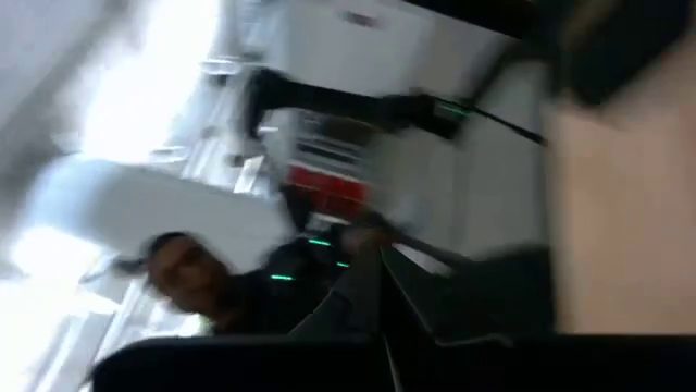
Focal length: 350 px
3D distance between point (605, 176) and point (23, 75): 281.2 cm.
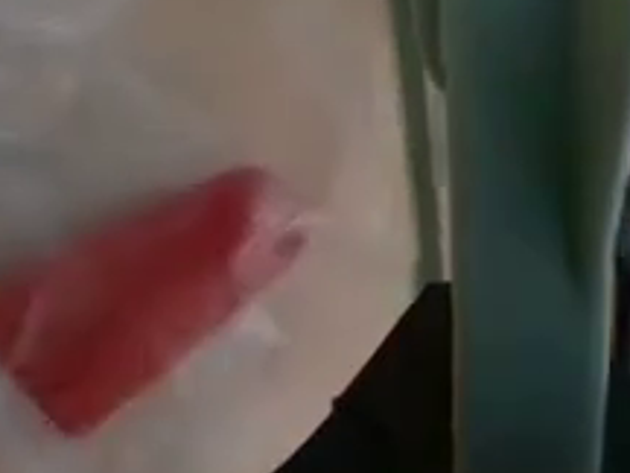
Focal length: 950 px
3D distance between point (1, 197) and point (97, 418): 6.6 cm.
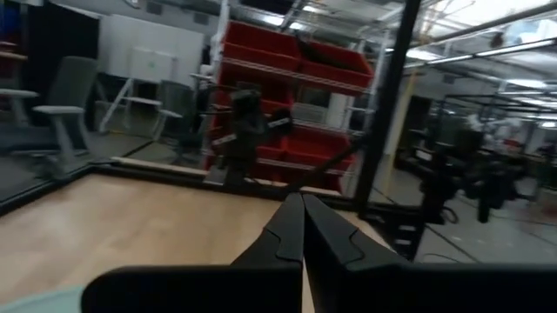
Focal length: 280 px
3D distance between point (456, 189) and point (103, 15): 521.9 cm.
